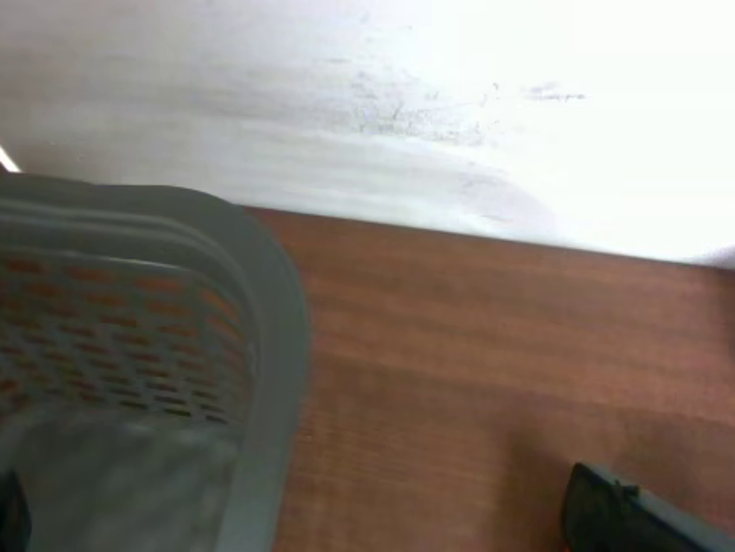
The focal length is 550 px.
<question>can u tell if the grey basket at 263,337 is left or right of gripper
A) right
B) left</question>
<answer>B)</answer>
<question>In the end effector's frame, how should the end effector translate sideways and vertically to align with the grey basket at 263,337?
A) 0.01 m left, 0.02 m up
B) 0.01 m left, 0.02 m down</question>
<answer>B)</answer>
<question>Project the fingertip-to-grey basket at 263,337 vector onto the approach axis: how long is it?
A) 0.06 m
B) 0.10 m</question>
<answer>B)</answer>
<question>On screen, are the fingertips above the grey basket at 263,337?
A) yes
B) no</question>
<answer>B)</answer>
